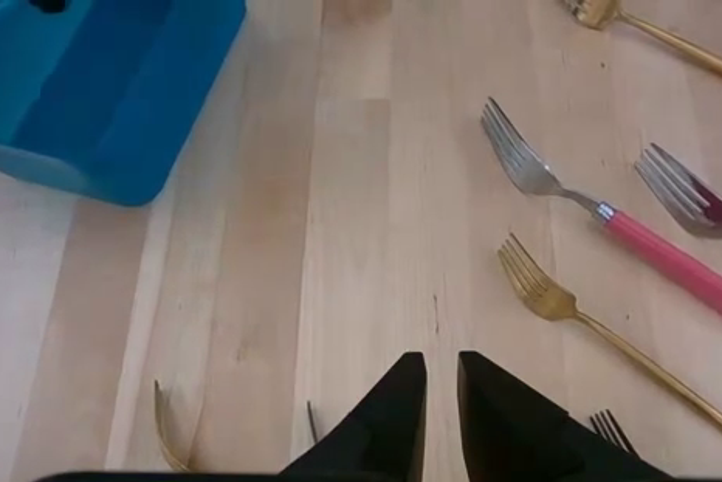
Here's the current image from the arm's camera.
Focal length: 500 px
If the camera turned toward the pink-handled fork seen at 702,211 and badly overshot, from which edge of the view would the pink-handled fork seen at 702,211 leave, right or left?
left
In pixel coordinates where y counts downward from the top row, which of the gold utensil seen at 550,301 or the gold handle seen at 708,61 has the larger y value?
the gold utensil
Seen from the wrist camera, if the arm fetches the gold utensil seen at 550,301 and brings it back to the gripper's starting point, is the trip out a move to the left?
no
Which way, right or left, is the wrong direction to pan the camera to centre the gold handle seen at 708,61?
left
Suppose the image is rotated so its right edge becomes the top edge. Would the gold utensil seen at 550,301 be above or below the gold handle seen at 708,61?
below
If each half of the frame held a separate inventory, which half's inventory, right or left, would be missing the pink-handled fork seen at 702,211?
left
